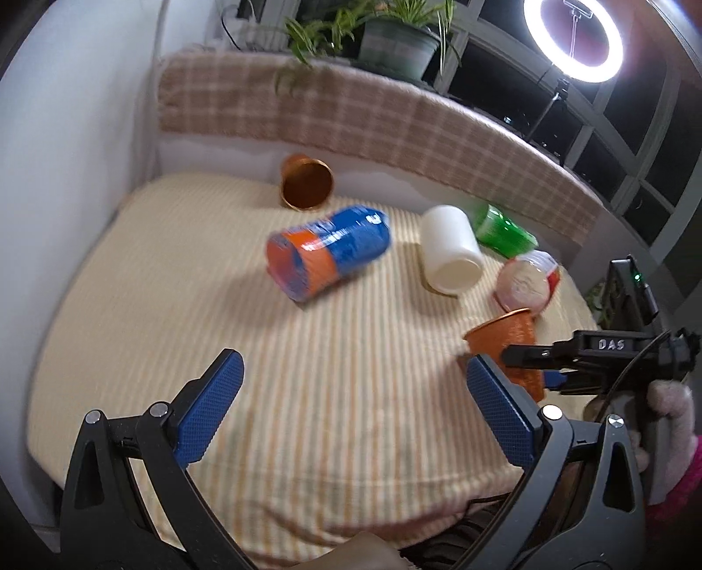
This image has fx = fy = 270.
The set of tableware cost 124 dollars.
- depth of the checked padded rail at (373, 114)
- 33.7 centimeters
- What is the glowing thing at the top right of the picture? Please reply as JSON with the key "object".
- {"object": "ring light"}
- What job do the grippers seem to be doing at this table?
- Picking up or sorting cups
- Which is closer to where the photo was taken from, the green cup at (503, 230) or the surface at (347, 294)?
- The surface at (347, 294)
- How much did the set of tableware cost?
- 124 dollars
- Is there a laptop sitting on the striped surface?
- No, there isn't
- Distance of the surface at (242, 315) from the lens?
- 22.2 centimeters
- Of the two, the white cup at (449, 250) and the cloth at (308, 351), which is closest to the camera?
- The cloth
